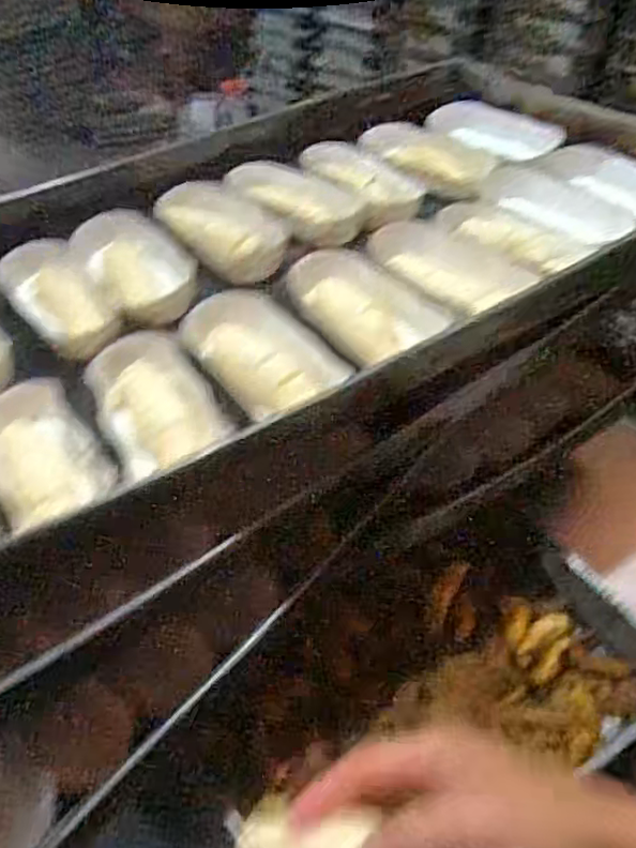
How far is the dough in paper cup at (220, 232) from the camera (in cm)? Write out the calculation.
Edges: (162, 195), (278, 270)
Real size ≈ 12.6 cm
Apparent size = √((278 - 162)² + (270 - 195)²) = 138 px
Focal length ≈ 660 px
Distance = focal length × real size / apparent size = 660 × 12.6 / 138 = 60.3 cm
